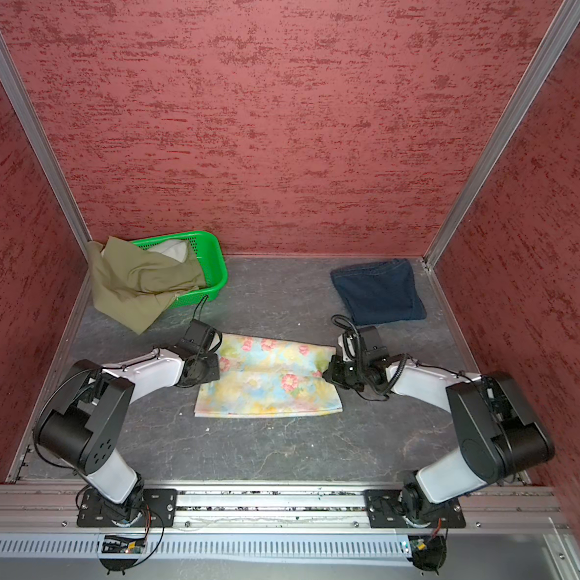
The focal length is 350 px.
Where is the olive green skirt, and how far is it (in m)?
(133, 284), 1.141 m
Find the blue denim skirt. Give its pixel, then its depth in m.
(372, 292), 1.124 m
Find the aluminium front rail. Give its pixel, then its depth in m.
(204, 507), 0.766 m
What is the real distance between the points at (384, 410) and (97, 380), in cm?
70.9
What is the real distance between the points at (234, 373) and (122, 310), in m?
0.35
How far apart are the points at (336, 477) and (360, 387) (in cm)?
21.2
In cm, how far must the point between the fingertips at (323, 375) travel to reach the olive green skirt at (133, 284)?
65.2
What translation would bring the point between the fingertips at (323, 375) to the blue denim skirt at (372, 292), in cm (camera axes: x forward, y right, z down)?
17.0, 19.2, -22.5
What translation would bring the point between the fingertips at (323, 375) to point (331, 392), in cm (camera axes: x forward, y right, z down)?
-6.1, 0.5, 2.9
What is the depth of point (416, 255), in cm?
128.5
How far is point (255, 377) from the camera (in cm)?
93.9
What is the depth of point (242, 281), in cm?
116.8
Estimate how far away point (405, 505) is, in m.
0.73
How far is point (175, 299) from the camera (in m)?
1.00
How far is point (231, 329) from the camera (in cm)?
105.9
